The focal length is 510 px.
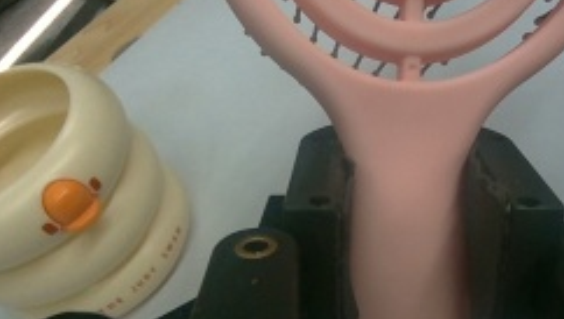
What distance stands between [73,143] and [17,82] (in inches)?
2.51

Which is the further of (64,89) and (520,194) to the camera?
(64,89)

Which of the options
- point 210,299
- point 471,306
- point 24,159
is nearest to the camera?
point 210,299

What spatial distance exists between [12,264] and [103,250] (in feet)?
0.107

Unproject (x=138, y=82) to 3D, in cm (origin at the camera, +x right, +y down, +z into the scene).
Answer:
(-10.1, -5.6, 38.3)

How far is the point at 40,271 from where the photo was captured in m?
0.220

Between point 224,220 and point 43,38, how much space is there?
1.637m

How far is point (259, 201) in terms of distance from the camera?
28.7 centimetres

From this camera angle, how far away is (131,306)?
257 mm

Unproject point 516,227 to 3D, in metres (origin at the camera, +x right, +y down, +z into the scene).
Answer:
(0.035, 0.010, 0.071)

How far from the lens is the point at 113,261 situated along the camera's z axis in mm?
235

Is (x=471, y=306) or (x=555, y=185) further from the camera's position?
(x=555, y=185)

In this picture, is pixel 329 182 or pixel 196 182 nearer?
pixel 329 182

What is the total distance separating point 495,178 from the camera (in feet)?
0.261

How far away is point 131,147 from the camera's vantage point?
24.3cm

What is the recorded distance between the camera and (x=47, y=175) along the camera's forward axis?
0.202 metres

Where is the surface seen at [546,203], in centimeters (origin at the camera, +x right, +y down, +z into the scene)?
(3.9, 0.7, 7.1)

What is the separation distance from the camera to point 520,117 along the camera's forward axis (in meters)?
0.268

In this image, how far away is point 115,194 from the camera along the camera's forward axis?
0.227 metres

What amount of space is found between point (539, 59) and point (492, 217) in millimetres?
31

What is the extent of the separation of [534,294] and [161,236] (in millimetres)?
206

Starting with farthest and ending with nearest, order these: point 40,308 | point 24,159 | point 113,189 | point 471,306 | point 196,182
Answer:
point 196,182
point 24,159
point 40,308
point 113,189
point 471,306

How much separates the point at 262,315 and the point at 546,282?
0.045 m
